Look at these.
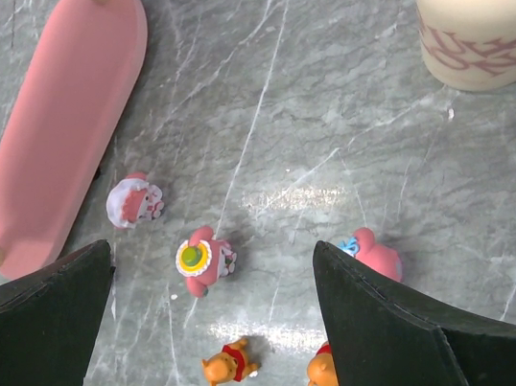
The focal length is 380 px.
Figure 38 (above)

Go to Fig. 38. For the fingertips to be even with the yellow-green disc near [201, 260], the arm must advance 3.1 inches.
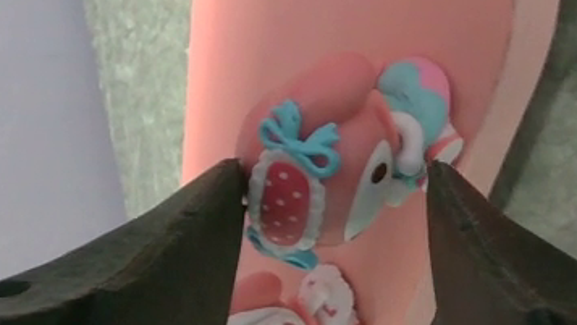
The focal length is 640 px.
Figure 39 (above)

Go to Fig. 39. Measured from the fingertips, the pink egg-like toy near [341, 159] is 0.6 inches away.
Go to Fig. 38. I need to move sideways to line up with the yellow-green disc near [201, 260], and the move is 0.6 inches left.
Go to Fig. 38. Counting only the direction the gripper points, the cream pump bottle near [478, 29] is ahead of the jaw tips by 4.1 inches.
